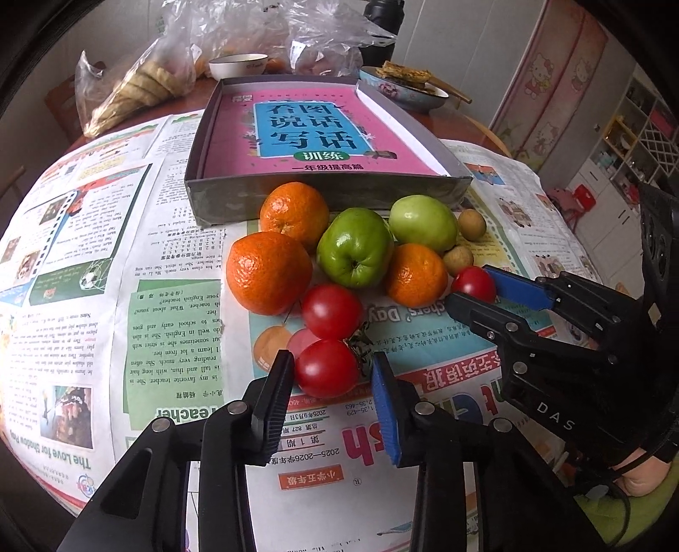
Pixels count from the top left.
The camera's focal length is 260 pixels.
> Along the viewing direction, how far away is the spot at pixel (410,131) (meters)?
Roughly 0.256 m from the viewpoint.
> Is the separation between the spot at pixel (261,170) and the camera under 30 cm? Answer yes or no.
yes
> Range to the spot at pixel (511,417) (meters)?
Around 0.124 m.
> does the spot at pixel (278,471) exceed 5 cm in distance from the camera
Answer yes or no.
yes
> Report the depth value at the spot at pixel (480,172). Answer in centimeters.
Its depth is about 29.5 cm.
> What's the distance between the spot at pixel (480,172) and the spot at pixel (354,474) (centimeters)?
Around 37.0 cm.
